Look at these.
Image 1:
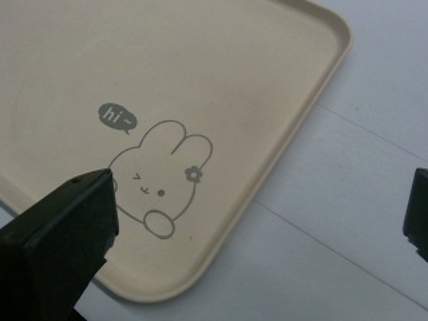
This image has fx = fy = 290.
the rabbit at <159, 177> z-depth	19.2 cm
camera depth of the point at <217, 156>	19.8 cm
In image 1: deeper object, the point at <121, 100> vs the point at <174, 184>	The point at <121, 100>
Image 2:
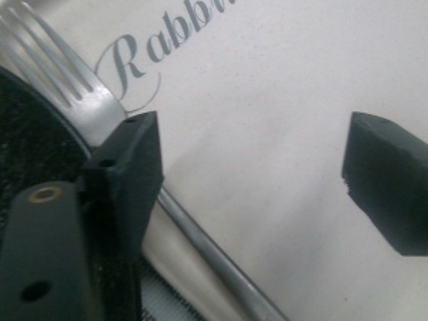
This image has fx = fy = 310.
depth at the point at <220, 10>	15.2 cm
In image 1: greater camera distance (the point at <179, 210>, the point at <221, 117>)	The point at <221, 117>
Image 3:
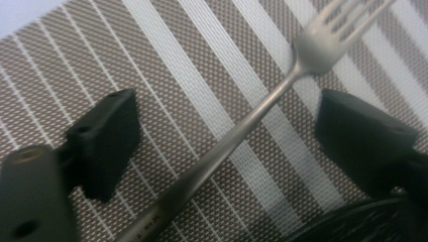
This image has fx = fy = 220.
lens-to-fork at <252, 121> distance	10.6 cm
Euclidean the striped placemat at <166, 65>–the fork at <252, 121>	4.9 cm
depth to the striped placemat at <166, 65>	10.5 cm
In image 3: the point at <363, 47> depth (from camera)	11.1 cm
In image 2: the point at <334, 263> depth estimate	13.6 cm
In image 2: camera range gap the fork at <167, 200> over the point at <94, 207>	5.2 cm
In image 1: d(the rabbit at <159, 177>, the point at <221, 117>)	6.2 cm
